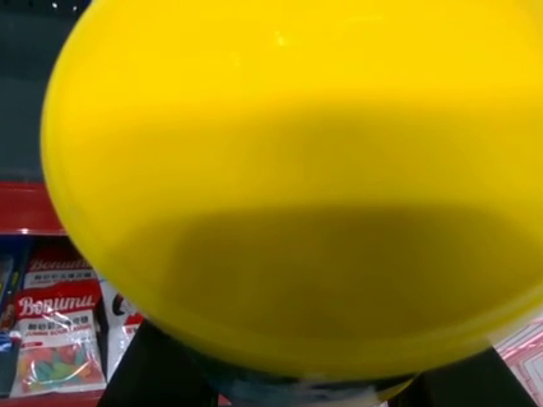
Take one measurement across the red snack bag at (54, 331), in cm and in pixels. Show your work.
Real size ≈ 16.2 cm
Edge pixels: (52, 286), (58, 390)
Size in the image = √((58 − 52)² + (390 − 286)²) = 104 px
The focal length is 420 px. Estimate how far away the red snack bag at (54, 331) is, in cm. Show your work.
Distance = focal length × real size ÷ size in the image = 420 × 16.2 ÷ 104 = 65.4 cm
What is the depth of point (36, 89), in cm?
38.7
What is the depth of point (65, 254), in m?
0.729
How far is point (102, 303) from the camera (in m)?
0.679
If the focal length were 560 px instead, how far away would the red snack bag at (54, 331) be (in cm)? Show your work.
Distance = focal length × real size ÷ size in the image = 560 × 16.2 ÷ 104 = 87.2 cm
